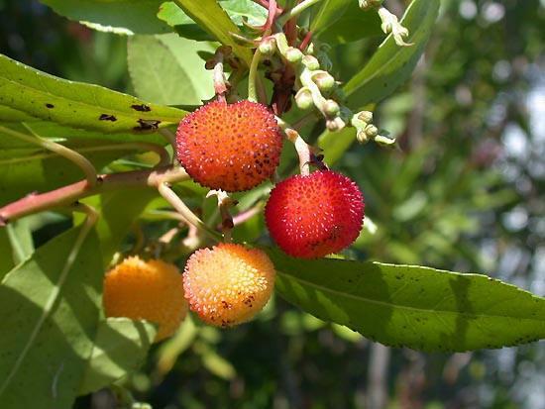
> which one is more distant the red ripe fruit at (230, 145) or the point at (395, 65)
The point at (395, 65)
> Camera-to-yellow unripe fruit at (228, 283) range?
Approximately 26.4 cm
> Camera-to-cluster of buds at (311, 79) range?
Approximately 26.3 cm
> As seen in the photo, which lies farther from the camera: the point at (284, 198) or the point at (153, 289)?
The point at (153, 289)
